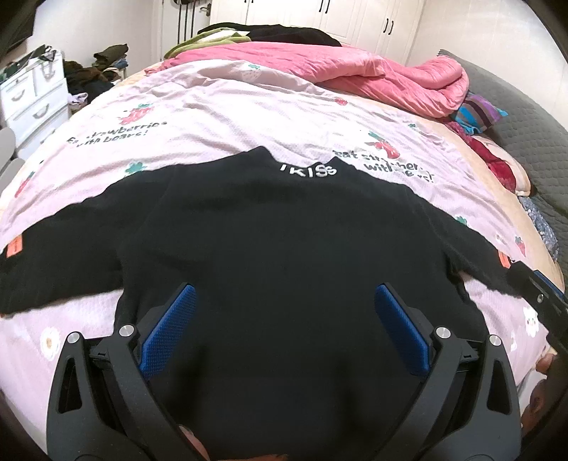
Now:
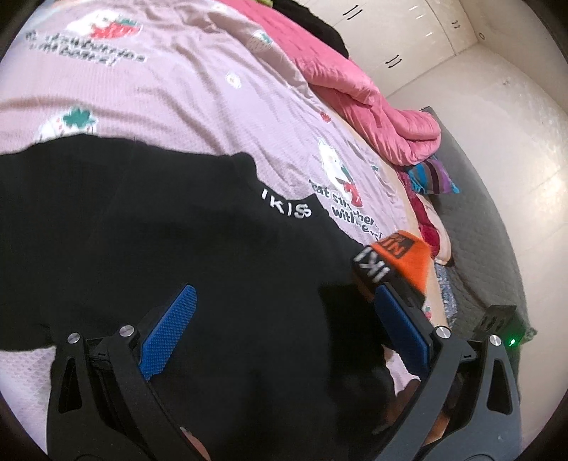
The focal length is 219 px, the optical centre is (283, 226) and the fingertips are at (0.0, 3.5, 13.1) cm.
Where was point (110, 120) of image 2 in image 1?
[157, 161]
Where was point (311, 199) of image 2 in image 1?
[333, 161]
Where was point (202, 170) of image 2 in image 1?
[226, 166]
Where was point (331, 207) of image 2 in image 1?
[363, 165]
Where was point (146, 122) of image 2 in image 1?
[181, 155]
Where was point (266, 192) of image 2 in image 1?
[284, 166]
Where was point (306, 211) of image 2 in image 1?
[330, 171]
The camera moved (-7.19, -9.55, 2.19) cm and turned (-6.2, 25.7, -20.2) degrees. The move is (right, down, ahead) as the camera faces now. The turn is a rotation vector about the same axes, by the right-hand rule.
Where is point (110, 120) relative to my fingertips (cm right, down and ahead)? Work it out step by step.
Match in image 1: (157, 161)
Lens distortion: large, but it mostly cancels out here
Without the rotation = (157, 161) rotated by (6.2, -25.7, 20.2) degrees = (13, 7)
Parallax in y = 7 - 120 = -113 px
Pixels from centre = 7 - 226 = -219 px
Depth = (focal length × move down - pixels from centre × move ahead) / parallax = (219 × (-9.55) - (-219) × 2.19) / (-113) = (-2091.45 - (-479.61)) / (-113) = -1611.84 / (-113) = 14.3 cm
Right of the camera ≈ -16.7 cm
Down from the camera ≈ -10.3 cm
Offset = (right, down, depth) - fingertips = (-16.7, -10.3, 14.3) - (0.0, 3.5, 13.1) = (-16.7, -13.8, 1.2) cm
Would closing now pinch that exact spot? no
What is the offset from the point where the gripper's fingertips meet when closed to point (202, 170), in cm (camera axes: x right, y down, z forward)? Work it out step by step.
Match in image 1: (226, 166)
Lens distortion: small
Without the rotation = (226, 166) rotated by (6.2, -25.7, 20.2) degrees = (134, 80)
Parallax in y = 80 - 170 = -90 px
Pixels from centre = 80 - 226 = -146 px
Depth = (focal length × move down - pixels from centre × move ahead) / parallax = (219 × (-9.55) - (-146) × 2.19) / (-90) = (-2091.45 - (-319.74)) / (-90) = -1771.71 / (-90) = 19.7 cm
Right of the camera ≈ -7.8 cm
Down from the camera ≈ -5.4 cm
Offset = (right, down, depth) - fingertips = (-7.8, -5.4, 19.7) - (0.0, 3.5, 13.1) = (-7.8, -8.9, 6.6) cm
Would closing now pinch that exact spot? no
